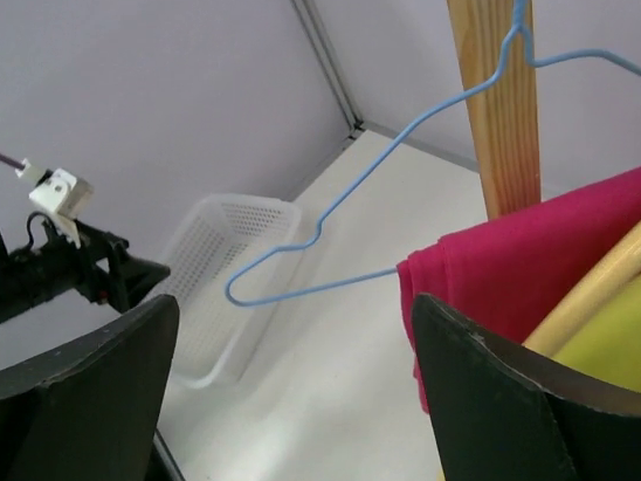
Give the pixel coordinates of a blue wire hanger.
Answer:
[317,235]

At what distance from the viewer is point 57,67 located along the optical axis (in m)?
0.660

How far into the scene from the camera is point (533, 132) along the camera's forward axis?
12.59 inches

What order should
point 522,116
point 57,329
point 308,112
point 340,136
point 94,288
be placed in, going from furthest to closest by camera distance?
point 340,136 > point 308,112 > point 57,329 > point 94,288 > point 522,116

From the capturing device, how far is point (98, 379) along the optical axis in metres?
0.087

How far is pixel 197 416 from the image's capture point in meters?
0.749

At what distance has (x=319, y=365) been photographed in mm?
717

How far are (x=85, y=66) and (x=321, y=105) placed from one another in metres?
0.480

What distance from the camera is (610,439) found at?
0.054m

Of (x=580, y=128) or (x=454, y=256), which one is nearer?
(x=454, y=256)

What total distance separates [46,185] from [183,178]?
0.429 m

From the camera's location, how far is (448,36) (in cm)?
67.0

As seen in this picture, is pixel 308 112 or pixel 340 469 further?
pixel 308 112

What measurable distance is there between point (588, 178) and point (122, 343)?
731 millimetres

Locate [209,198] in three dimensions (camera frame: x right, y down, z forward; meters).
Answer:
(-0.221, -0.084, 0.909)

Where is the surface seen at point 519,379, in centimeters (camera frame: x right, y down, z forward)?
(3.5, 2.5, 8.2)

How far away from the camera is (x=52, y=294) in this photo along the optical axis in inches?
18.53

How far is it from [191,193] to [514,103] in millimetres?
713
